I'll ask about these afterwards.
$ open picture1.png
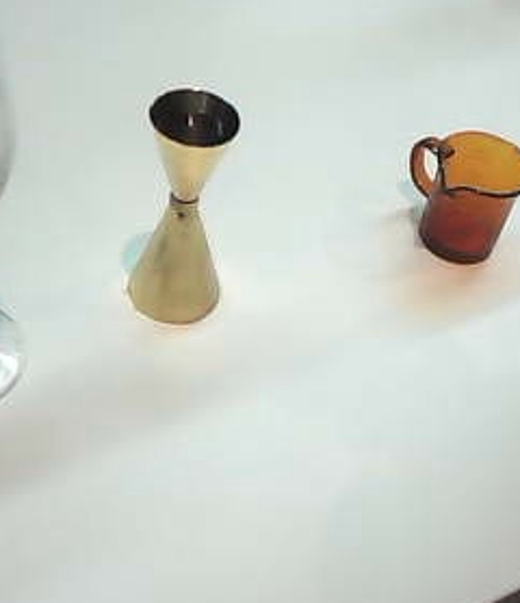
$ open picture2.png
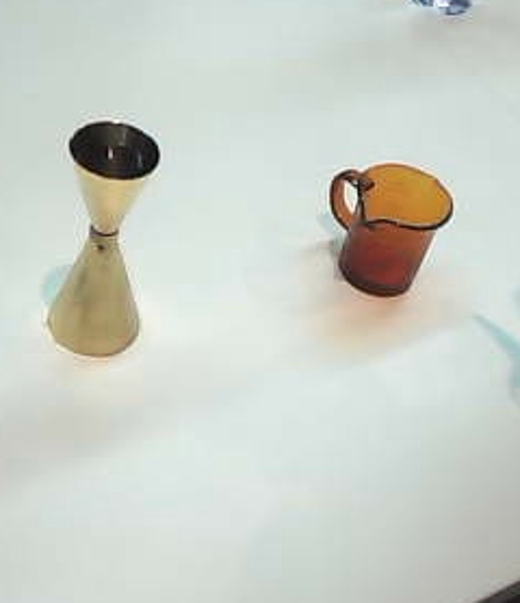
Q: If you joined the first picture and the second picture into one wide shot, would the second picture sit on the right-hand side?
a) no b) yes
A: b
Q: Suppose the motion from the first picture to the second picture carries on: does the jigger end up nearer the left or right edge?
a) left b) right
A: a
